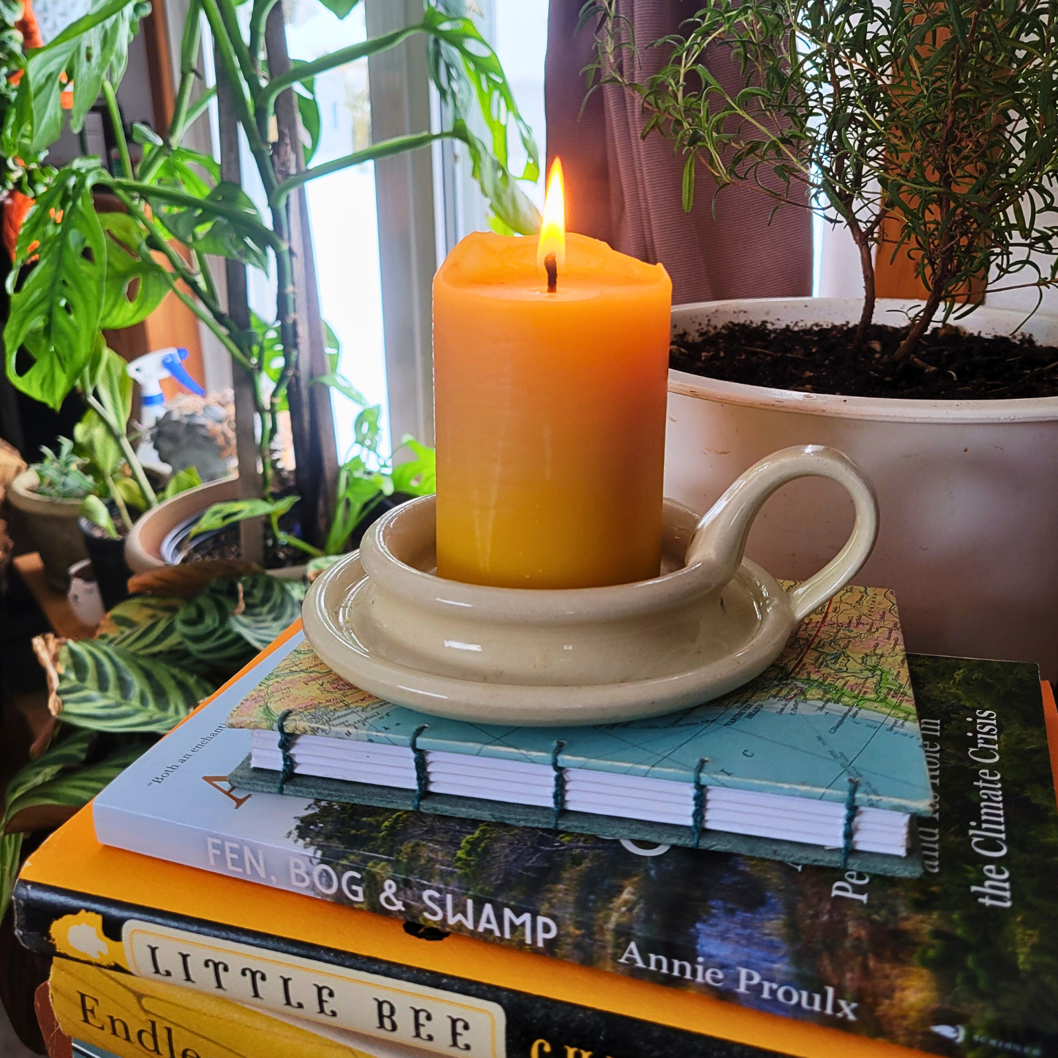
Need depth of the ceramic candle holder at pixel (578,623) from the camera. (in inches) The depth is 13.8 in.
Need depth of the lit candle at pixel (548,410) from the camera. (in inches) The depth is 14.2 in.
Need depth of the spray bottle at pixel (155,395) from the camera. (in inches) The depth is 47.8 in.
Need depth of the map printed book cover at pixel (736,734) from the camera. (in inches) The depth is 13.8 in.
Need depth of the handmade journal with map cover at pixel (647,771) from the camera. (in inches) The depth is 13.4 in.
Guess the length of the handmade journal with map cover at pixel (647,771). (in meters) I'd put the handmade journal with map cover at pixel (647,771) at 0.166 m.
